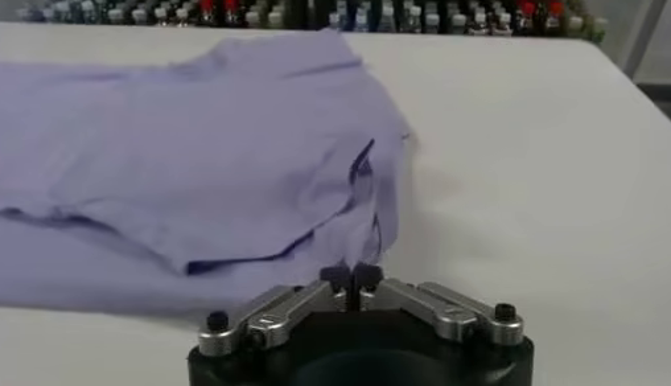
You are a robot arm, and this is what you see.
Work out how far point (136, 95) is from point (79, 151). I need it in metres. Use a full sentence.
The real-world distance between point (136, 95) and point (79, 151) is approximately 0.099m.
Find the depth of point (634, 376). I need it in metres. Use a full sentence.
In camera coordinates, point (634, 376) has a depth of 0.195m.
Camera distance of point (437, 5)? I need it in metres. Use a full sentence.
The camera depth at point (437, 5) is 1.436m.
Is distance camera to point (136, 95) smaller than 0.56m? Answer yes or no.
yes
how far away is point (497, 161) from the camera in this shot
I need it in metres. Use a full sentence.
Point (497, 161) has a depth from the camera of 0.336m.
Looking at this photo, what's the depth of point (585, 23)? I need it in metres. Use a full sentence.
From the lens, point (585, 23) is about 1.274m away.
